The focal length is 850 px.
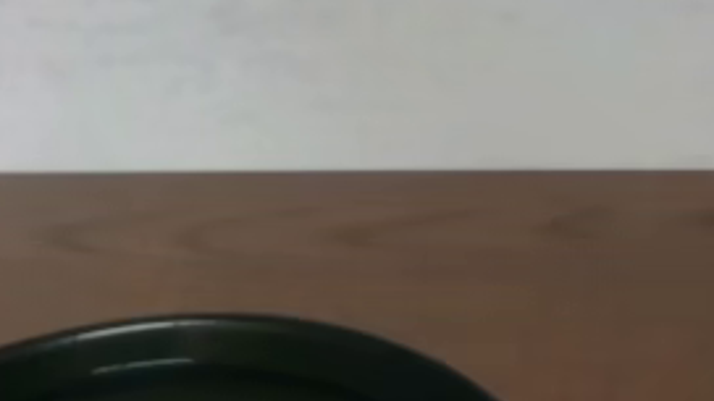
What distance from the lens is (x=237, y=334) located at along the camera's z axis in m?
0.41

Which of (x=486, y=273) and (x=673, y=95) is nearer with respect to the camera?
(x=486, y=273)

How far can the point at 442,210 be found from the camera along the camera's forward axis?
56.2 centimetres

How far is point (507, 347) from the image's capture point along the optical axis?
0.41m

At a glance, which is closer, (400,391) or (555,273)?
(400,391)

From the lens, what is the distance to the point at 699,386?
0.37 meters

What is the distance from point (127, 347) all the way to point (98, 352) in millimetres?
13

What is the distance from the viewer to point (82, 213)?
0.61 meters

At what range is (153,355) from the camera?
16.49 inches

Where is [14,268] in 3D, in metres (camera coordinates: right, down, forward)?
(-0.206, 0.043, 0.543)

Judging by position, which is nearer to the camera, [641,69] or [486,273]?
[486,273]

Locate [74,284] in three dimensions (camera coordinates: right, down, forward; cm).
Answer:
(-16.3, 5.1, 51.8)

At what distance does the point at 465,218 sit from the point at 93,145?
29.1 cm

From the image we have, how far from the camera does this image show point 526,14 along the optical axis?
56.4 centimetres

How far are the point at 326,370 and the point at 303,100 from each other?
26.7cm

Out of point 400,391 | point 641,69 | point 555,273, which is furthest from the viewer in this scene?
point 641,69

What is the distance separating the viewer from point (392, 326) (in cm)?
44.2

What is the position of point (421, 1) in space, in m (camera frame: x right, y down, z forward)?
(0.044, -0.129, 0.570)

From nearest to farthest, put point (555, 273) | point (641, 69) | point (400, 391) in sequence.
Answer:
point (400, 391) < point (555, 273) < point (641, 69)

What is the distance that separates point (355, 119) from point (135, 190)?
0.17m

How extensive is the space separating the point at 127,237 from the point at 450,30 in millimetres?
249

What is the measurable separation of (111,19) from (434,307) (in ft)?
1.04

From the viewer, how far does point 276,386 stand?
39.6 centimetres
